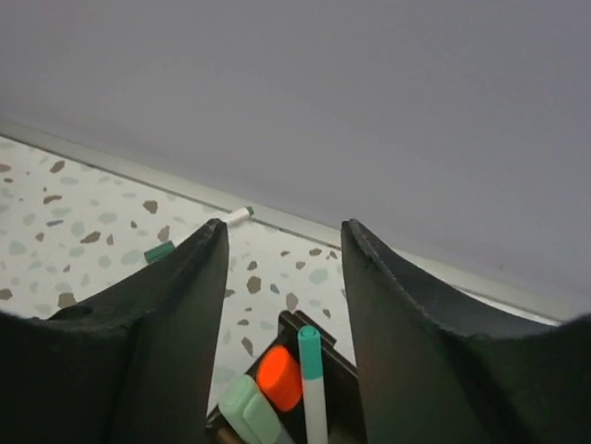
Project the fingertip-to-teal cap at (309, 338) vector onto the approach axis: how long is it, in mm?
11 mm
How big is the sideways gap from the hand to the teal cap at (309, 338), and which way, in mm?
Right by 14 mm
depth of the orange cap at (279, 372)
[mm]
254 mm
